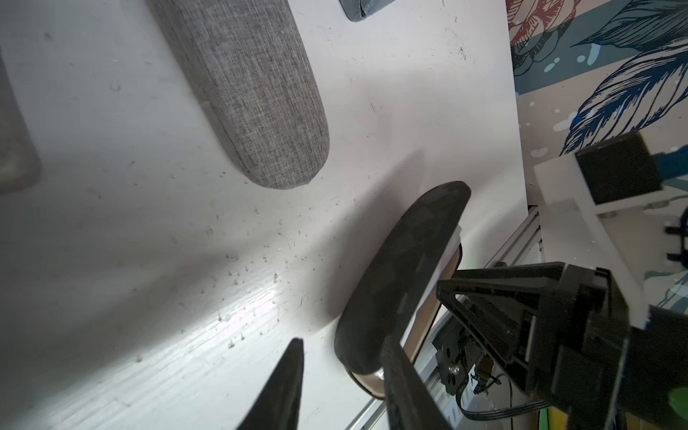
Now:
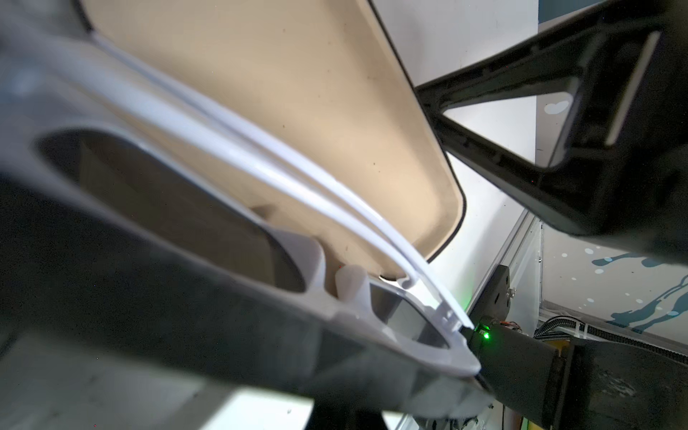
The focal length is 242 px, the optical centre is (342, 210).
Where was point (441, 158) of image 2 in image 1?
moved
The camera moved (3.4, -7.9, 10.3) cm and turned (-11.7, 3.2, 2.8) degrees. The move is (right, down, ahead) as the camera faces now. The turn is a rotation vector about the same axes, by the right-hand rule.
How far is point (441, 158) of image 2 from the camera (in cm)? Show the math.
Same point in image 1: it moved, so can't triangulate
Depth by eye ≈ 10.3 cm
